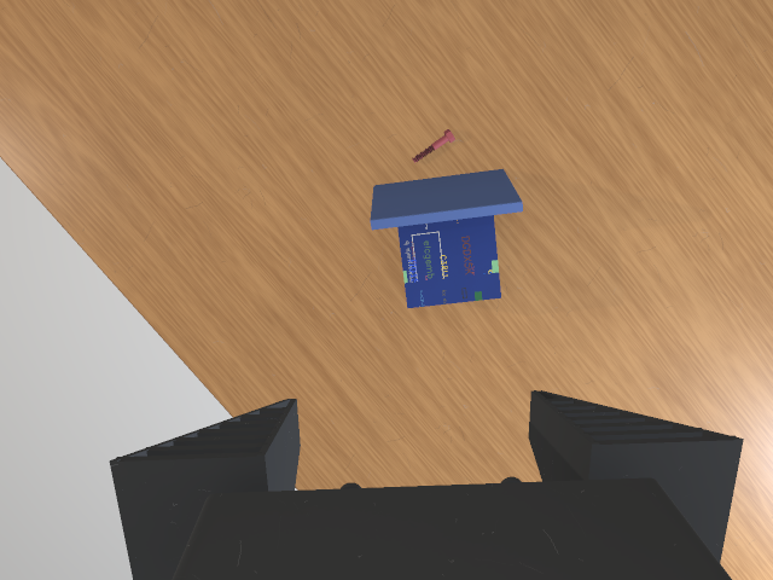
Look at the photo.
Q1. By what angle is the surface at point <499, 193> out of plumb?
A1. Approx. 19 degrees

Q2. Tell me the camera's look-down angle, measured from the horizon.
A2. Approx. 80 degrees

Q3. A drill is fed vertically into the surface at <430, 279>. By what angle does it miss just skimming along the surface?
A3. Approx. 90 degrees

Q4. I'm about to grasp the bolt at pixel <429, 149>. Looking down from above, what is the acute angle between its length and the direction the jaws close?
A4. Approx. 33 degrees

